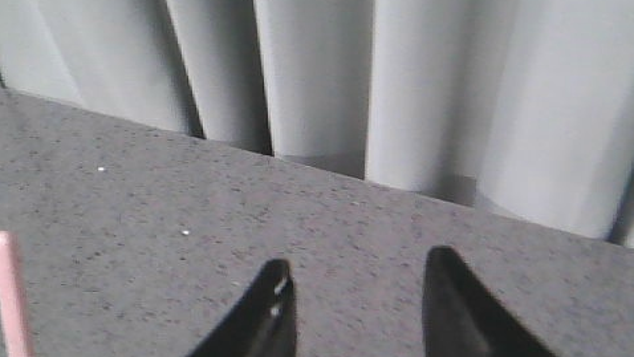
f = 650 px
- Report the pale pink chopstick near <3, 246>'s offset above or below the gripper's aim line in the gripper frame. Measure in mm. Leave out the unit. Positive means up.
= -35
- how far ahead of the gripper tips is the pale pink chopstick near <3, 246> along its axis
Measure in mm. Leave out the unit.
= 78
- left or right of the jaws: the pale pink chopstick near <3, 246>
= left
